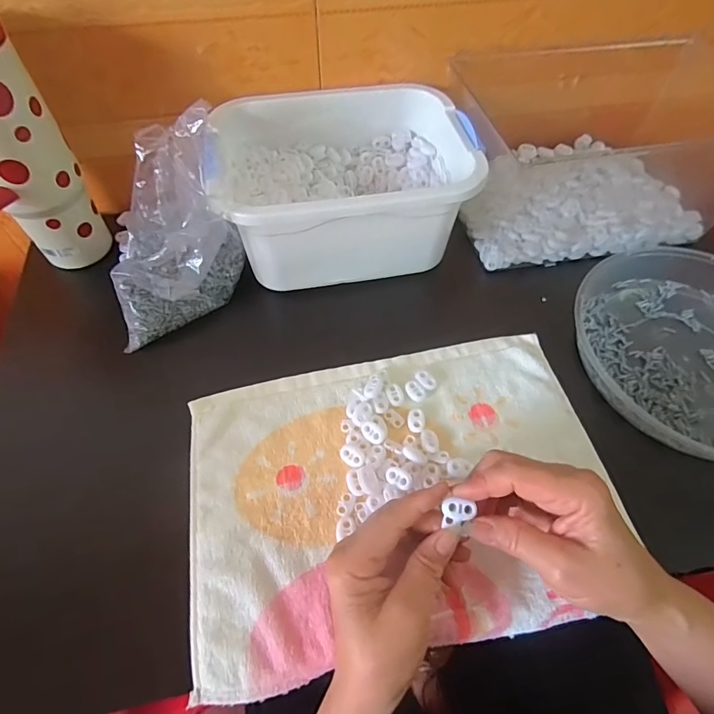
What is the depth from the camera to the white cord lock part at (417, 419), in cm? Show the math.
Edges: (416, 408), (416, 433)
Actual span across the view ~ 2.2 cm
Span in pixels = 433 - 408 = 25 px
Focal length ~ 440 px
Depth = focal length * actual span / span in pixels = 440 * 2.2 / 25 = 38.7 cm
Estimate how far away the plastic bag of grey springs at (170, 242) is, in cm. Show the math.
Edges: (148, 126), (185, 325)
Actual span across the view ~ 18.7 cm
Span in pixels = sqrt((185 - 148)**2 + (325 - 126)**2) = 202 px
Depth = focal length * actual span / span in pixels = 440 * 18.7 / 202 = 40.7 cm
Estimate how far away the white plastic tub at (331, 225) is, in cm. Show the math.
Edges: (209, 185), (483, 183)
Actual span across the view ~ 28.5 cm
Span in pixels = sqrt((483 - 209)**2 + (185 - 183)**2) = 274 px
Depth = focal length * actual span / span in pixels = 440 * 28.5 / 274 = 45.8 cm
